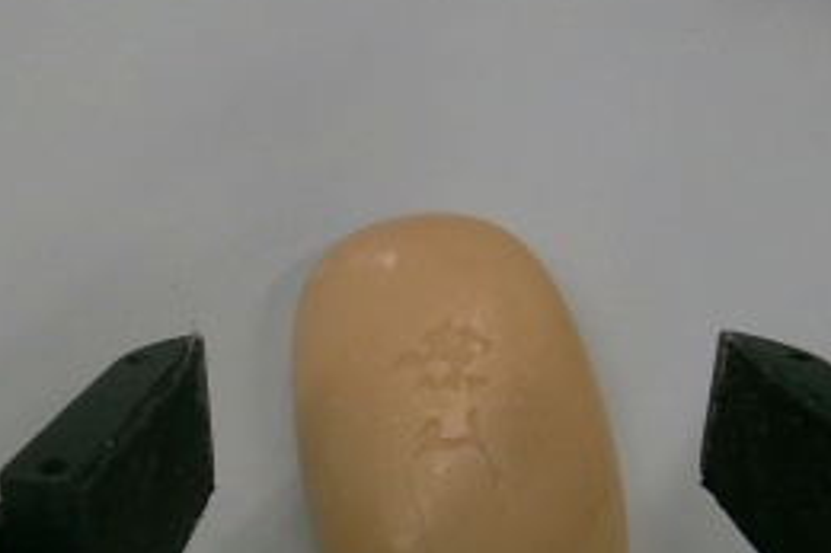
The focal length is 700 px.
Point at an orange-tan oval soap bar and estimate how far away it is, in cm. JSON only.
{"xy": [458, 449], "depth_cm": 12.1}
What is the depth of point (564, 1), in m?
0.20
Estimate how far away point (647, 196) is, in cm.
17.2
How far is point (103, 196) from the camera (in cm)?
17.3
